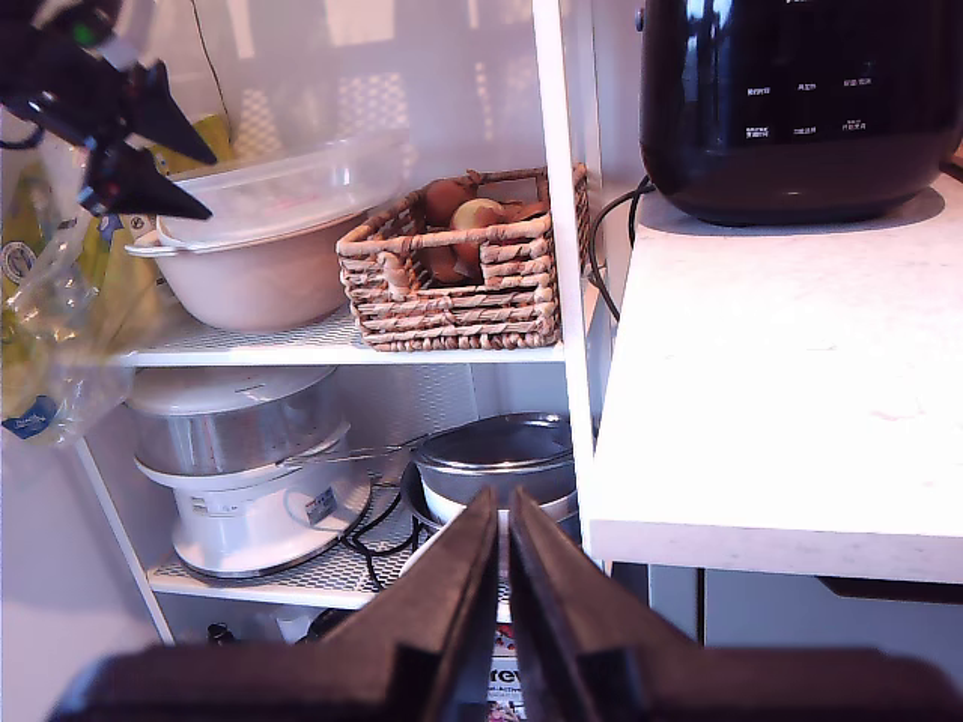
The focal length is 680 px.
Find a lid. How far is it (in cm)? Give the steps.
Pixel: (166, 391)
Edges: (133, 391), (300, 389)
Apparent span = sqrt((300 - 133)^2 + (391 - 389)^2) = 167 px
Real span ≈ 18.8 cm
Depth = focal length * real span / apparent span = 680 * 18.8 / 167 = 76.6 cm
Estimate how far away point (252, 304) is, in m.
0.696
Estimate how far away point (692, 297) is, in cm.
42.3
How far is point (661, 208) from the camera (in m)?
0.647
